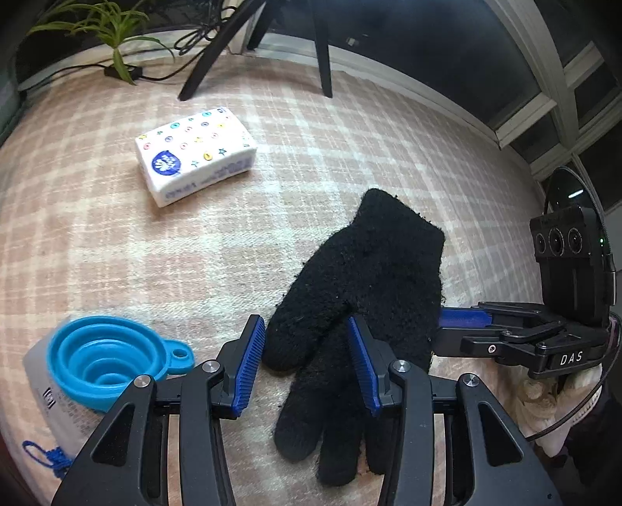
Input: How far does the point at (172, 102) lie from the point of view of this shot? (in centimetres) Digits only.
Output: 16.4
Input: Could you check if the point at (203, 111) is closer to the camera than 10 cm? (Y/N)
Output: N
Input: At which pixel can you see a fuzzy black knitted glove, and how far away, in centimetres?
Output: (365, 296), 13.8 cm
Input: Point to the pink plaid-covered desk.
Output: (349, 156)
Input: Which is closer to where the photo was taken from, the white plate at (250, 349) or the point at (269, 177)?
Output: Not found
